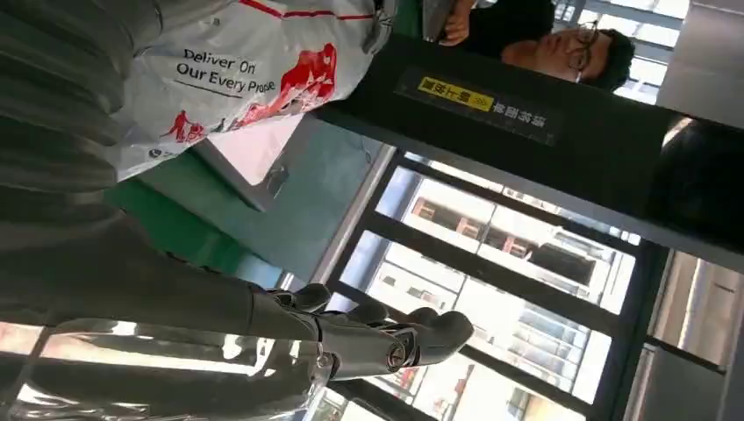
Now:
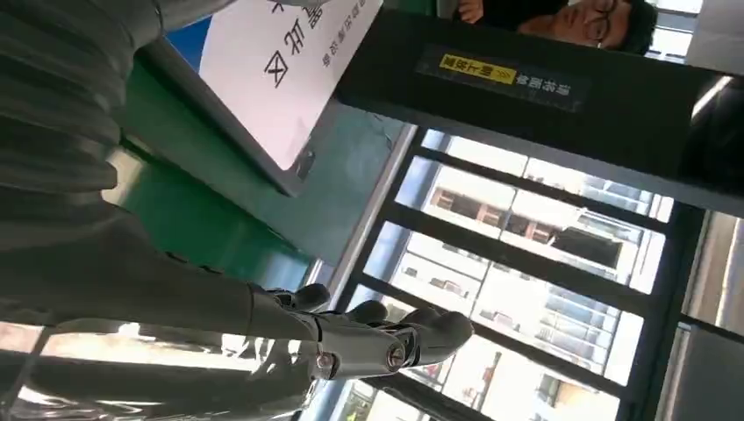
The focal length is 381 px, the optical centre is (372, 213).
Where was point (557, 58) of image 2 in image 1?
[534, 89]
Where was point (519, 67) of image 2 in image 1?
[497, 96]
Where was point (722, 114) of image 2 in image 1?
[686, 158]
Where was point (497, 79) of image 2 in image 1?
[474, 105]
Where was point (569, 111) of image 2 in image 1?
[543, 144]
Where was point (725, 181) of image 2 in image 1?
[687, 223]
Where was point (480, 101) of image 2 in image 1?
[456, 127]
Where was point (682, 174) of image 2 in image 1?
[647, 213]
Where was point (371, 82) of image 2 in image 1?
[349, 100]
